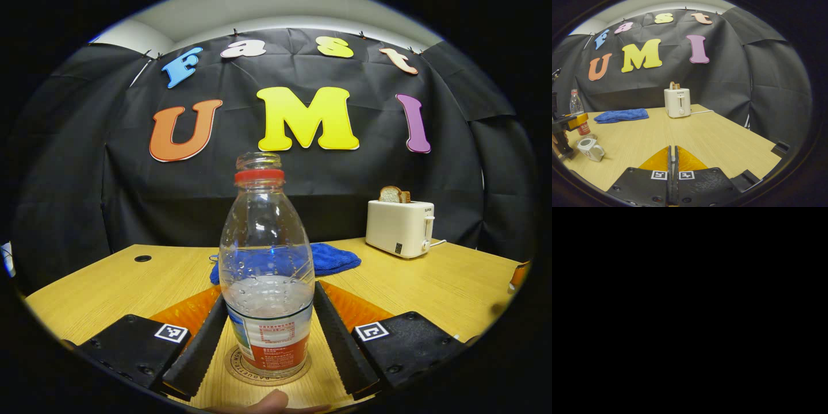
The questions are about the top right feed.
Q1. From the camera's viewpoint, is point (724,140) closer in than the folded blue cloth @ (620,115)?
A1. yes

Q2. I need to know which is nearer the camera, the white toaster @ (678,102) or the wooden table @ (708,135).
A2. the wooden table

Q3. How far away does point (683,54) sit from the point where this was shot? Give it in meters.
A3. 0.605 meters

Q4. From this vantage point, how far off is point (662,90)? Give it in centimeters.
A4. 65.0 centimeters

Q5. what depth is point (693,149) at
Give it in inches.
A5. 8.5 inches

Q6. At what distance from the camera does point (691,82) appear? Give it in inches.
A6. 26.7 inches

